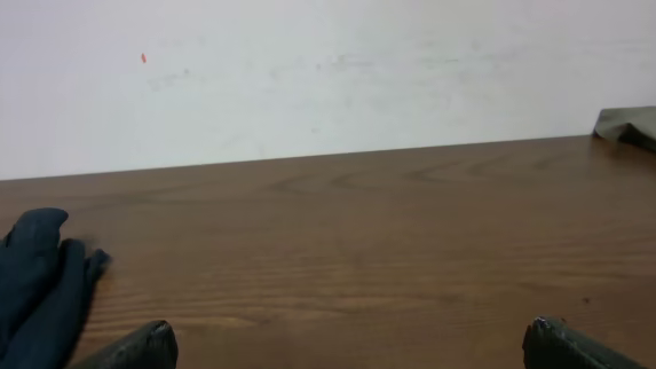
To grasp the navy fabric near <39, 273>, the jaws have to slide left.
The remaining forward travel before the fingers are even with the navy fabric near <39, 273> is 19.3 cm.
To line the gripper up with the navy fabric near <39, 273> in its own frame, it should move 27.3 cm left and 12.3 cm down.
